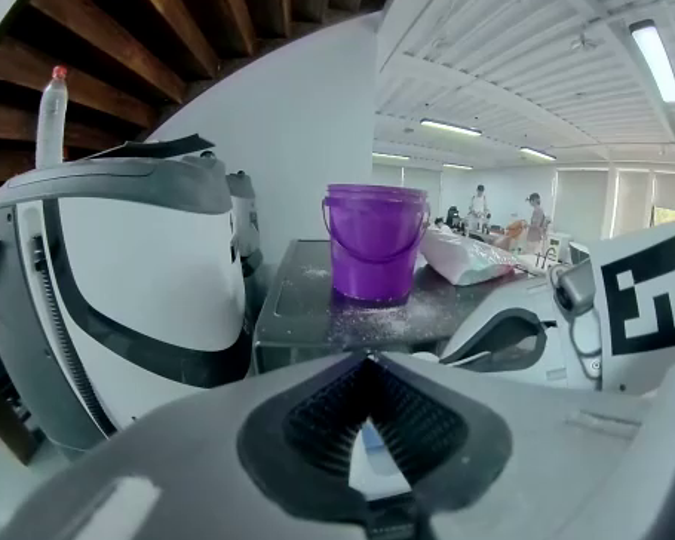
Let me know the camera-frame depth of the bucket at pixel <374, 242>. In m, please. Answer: 0.30
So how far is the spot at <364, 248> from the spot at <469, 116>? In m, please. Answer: 4.05
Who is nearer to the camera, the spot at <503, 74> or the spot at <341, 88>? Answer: spot at <341, 88>
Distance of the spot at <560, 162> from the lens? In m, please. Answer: 3.08
